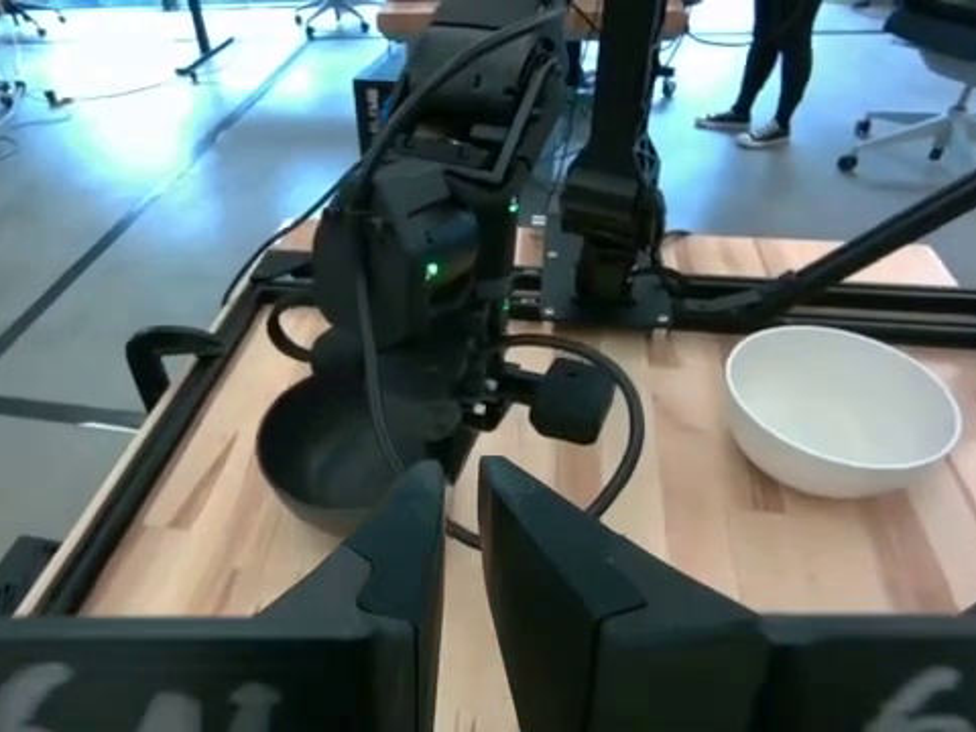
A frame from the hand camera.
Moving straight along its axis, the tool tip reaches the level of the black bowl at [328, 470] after 34.8 cm.
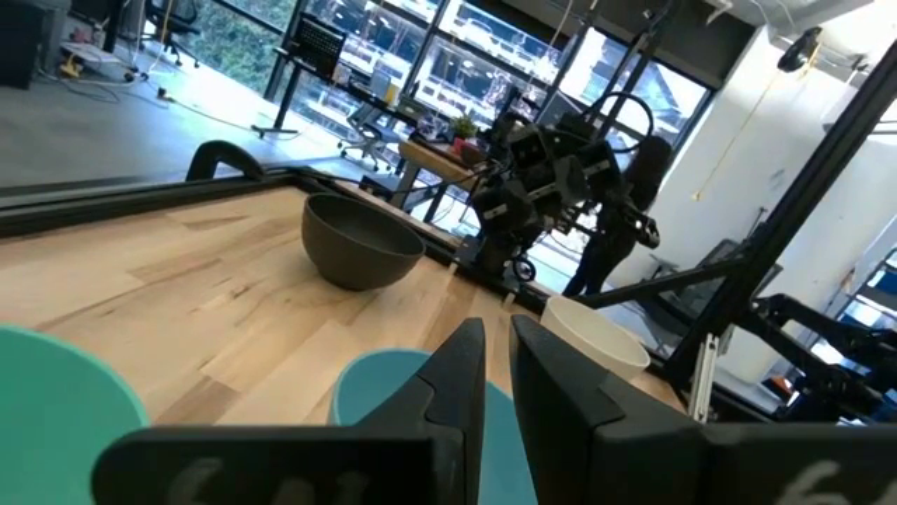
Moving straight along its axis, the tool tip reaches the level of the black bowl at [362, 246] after 35.4 cm.
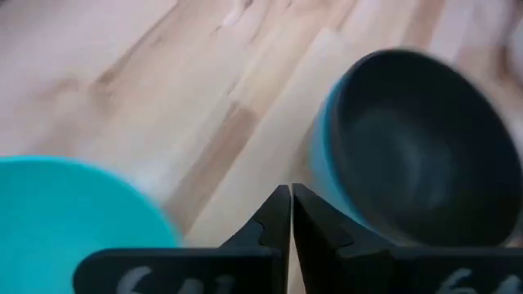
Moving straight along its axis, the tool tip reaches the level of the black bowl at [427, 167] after 11.7 cm.
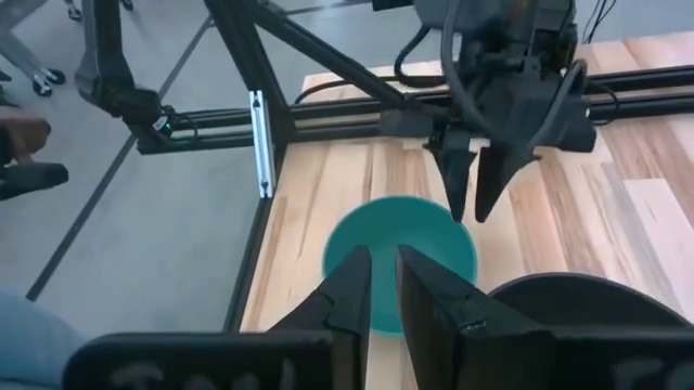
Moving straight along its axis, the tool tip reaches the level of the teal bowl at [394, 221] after 26.4 cm.
